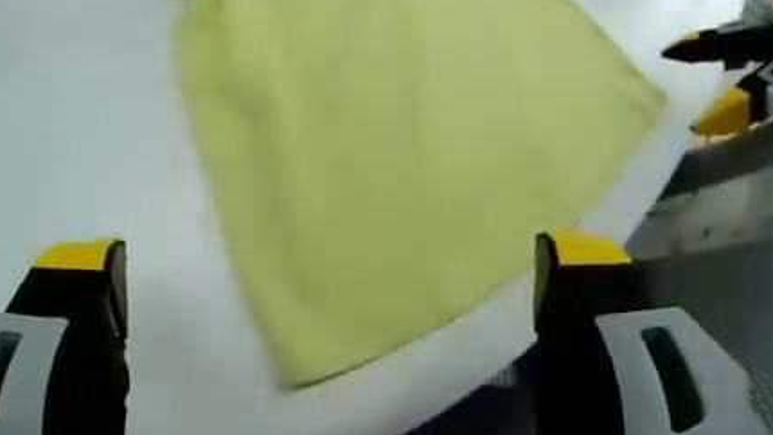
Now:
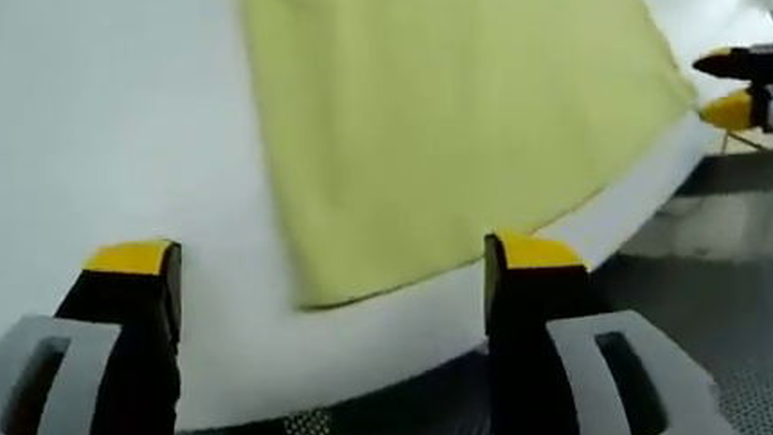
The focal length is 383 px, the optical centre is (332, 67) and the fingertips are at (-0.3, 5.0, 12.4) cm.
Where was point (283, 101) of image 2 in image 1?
[239, 199]
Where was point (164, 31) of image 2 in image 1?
[121, 143]
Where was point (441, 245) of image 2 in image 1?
[416, 310]
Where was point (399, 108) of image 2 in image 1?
[354, 187]
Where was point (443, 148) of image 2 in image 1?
[403, 218]
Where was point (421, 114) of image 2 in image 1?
[376, 188]
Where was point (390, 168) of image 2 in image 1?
[353, 247]
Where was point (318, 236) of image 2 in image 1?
[289, 320]
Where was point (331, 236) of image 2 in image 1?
[304, 320]
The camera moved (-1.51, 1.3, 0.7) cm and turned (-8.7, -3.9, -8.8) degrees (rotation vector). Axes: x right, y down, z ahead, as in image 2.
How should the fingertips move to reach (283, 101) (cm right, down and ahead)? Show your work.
Match in image 1: (239, 199)
Lens distortion: too large to triangulate
Depth ≈ 15.7 cm
Right of the camera = (x − centre x) × depth ÷ focal length = (283 − 332) × 15.7 ÷ 383 = -2.0 cm
Down from the camera = (y − centre y) × depth ÷ focal length = (101 − 67) × 15.7 ÷ 383 = 1.4 cm
Offset = (right, down, depth) − fingertips = (-2.0, 1.4, 15.7) − (-0.3, 5.0, 12.4) = (-1.7, -3.6, 3.3) cm
Would the fingertips close on that exact spot? no
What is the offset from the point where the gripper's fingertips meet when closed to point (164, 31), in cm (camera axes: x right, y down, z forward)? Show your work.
Match in image 1: (121, 143)
Lens distortion: too large to triangulate
Depth ≈ 16.3 cm
Right of the camera ≈ -7.7 cm
Down from the camera ≈ -1.7 cm
Offset = (right, down, depth) − fingertips = (-7.7, -1.7, 16.3) − (-0.3, 5.0, 12.4) = (-7.4, -6.7, 3.9) cm
Would the fingertips close on that exact spot? no
